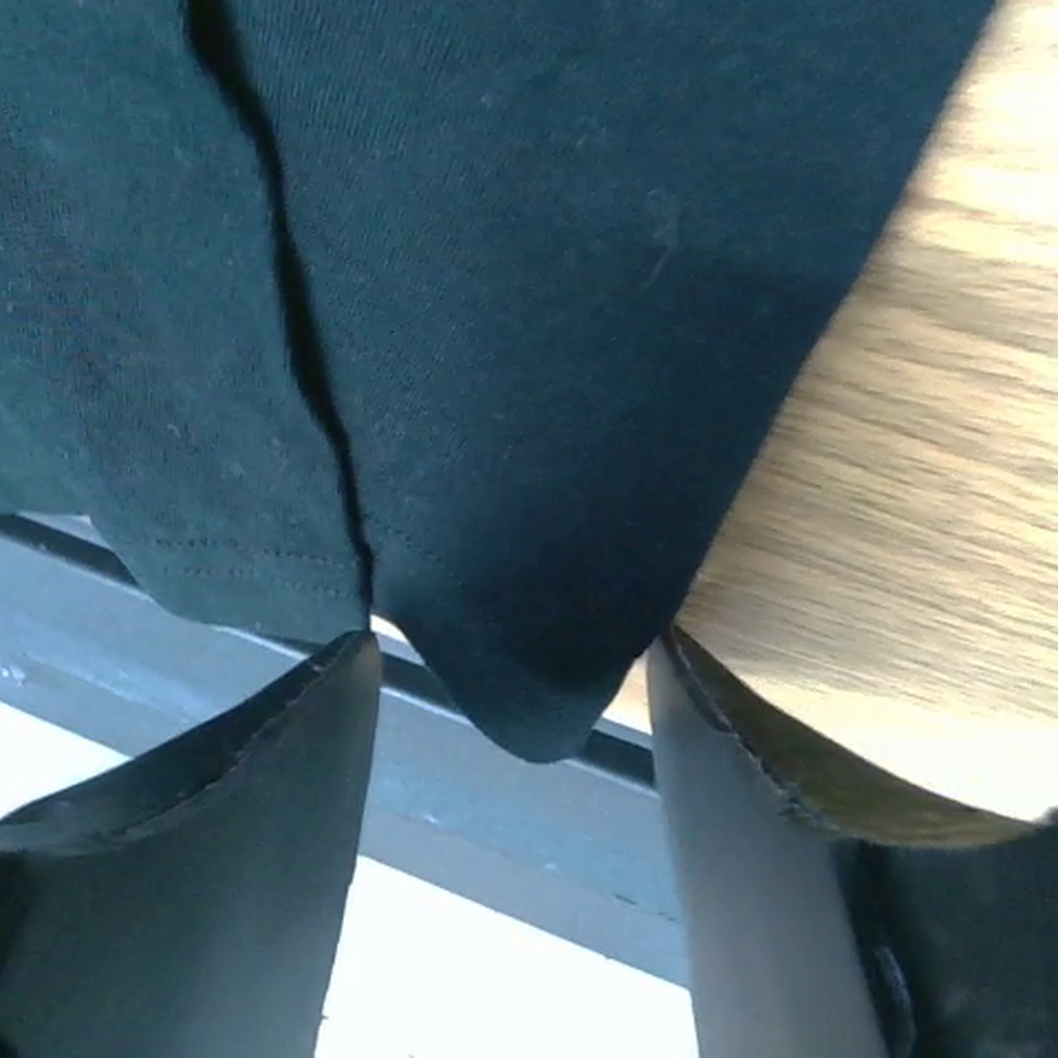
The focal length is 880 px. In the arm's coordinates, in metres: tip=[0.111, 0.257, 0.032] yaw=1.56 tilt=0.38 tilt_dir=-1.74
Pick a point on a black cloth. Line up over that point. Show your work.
Black cloth: at (413, 314)
Spot straight below the gripper: (511, 648)
Offset right in the picture ≈ -0.011 m
Offset up in the picture ≈ 0.064 m
Picture right, in the arm's axes = (cos(yaw), sin(yaw)) = (cos(1.56), sin(1.56)) = (0.011, 1.000)
Picture up, in the arm's axes = (-sin(yaw), cos(yaw)) = (-1.000, 0.011)
Move = offset right × picture right + offset up × picture up = -0.011 × (0.011, 1.000) + 0.064 × (-1.000, 0.011) = (-0.064, -0.010) m
New position = tip + move = (0.111, 0.257) + (-0.064, -0.010) = (0.047, 0.247) m
Length of the move = √((-0.064)² + (-0.010)²) = 0.065 m
Already lined up (within 0.02 m)? 0.065 ≥ 0.02, so no
